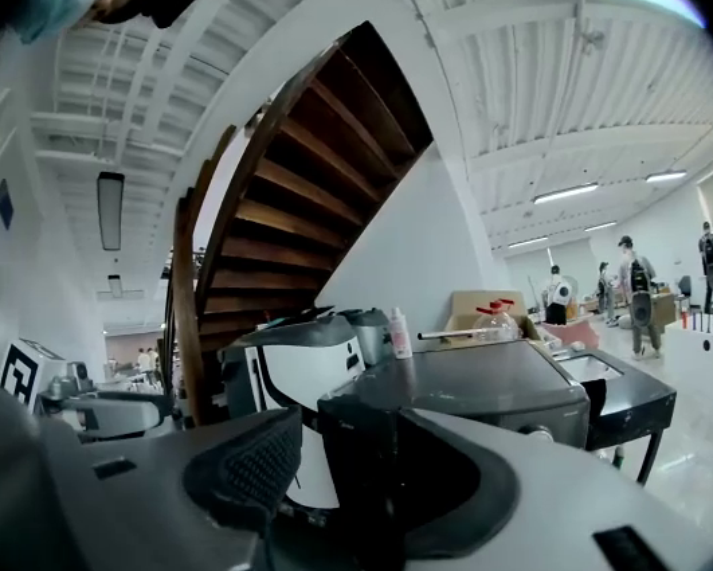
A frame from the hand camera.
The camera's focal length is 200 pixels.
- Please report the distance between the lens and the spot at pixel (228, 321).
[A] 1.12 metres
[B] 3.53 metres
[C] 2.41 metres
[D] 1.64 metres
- [D]
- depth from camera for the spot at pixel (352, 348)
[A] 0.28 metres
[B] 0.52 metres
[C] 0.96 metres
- [C]
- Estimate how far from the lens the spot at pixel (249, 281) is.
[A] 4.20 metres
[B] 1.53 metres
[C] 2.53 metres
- [B]
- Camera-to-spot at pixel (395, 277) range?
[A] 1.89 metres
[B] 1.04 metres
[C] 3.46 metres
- [A]
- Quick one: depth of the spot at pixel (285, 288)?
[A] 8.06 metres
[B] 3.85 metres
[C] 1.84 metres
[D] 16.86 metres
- [C]
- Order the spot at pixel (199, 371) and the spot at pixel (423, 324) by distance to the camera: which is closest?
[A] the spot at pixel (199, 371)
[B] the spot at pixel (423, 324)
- [A]
